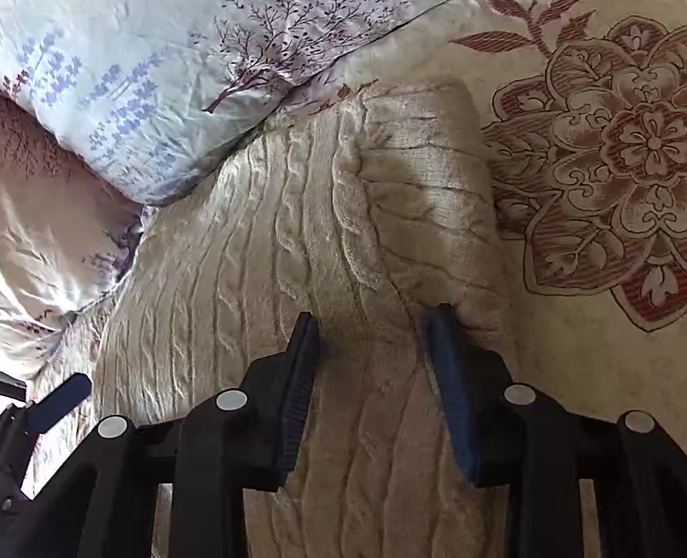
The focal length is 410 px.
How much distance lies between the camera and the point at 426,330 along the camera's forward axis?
11.3 cm

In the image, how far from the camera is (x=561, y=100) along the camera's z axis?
5.38 inches

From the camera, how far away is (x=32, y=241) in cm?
28.1

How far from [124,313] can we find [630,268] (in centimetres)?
24.5

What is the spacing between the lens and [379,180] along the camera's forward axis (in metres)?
0.133

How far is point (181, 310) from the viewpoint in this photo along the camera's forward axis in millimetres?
176

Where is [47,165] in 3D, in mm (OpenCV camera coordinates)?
(-250, -82, 263)

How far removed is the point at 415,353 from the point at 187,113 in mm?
203

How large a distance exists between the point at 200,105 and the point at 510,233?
0.632 feet

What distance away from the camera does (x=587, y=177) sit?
0.124m

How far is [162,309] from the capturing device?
0.612 feet

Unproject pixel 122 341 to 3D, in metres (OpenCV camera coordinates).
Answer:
(-0.123, 0.039, 0.201)

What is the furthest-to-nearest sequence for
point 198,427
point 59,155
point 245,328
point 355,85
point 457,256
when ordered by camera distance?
point 59,155, point 355,85, point 245,328, point 457,256, point 198,427

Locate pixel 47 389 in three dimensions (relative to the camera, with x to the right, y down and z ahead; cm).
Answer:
(-44.6, 18.4, 48.0)

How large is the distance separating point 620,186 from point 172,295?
0.646 feet

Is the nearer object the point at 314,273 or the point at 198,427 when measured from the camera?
the point at 198,427

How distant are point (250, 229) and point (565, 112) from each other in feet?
0.462

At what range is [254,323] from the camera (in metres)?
0.145

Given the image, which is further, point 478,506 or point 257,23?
point 257,23

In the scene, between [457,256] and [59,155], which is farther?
[59,155]

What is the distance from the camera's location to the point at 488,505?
87 mm

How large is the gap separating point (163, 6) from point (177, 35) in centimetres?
2.0

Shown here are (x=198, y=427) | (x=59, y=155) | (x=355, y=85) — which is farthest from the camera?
(x=59, y=155)
